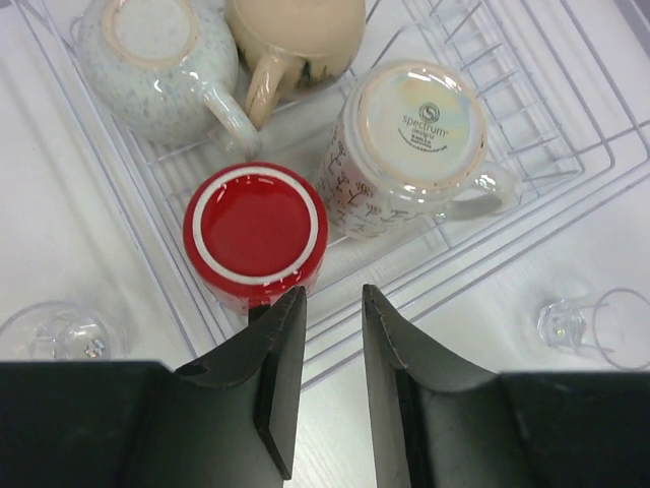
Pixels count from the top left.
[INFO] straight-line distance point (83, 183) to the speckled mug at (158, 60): 13.8cm
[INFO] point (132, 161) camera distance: 31.8cm
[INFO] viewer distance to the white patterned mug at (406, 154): 21.2cm
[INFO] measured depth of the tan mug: 25.1cm
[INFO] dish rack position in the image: (529, 92)
